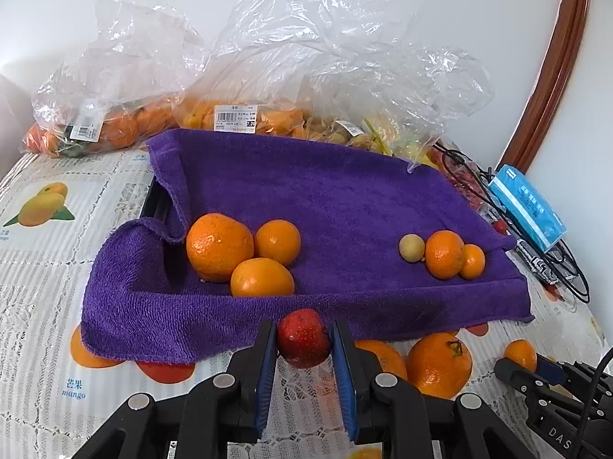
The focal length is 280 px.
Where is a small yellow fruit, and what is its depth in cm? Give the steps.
Position in the image: (412, 248)
Opposite edges: (411, 233), (411, 263)
Span in pixels = 263 − 233 = 30 px
Physical span ≈ 2.6 cm
Depth = focal length × physical span ÷ span in pixels = 280 × 2.6 ÷ 30 = 24.3 cm
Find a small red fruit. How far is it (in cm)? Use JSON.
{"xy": [304, 336], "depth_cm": 10.5}
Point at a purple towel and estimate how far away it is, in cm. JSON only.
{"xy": [336, 208], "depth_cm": 27.1}
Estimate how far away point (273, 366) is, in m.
0.10
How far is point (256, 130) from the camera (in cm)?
32.2
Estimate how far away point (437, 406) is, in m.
0.07
